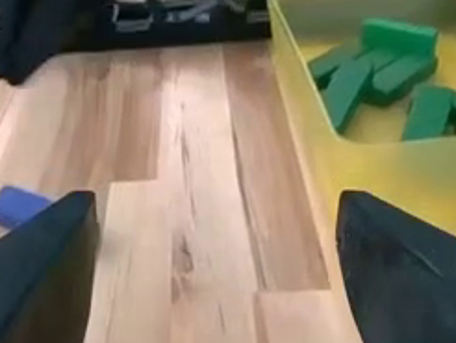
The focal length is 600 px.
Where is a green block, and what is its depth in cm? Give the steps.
Position in the image: (401, 38)
Edges: (361, 31), (436, 44)
Size in the image = √((436 − 361)² + (44 − 31)²) = 76 px
Real size ≈ 6.3 cm
Distance = focal length × real size ÷ size in the image = 600 × 6.3 ÷ 76 = 49.7 cm
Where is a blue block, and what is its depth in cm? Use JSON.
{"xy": [13, 204], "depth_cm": 39.6}
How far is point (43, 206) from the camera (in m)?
0.391
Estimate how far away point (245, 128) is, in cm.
46.3
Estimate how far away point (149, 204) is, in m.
0.397
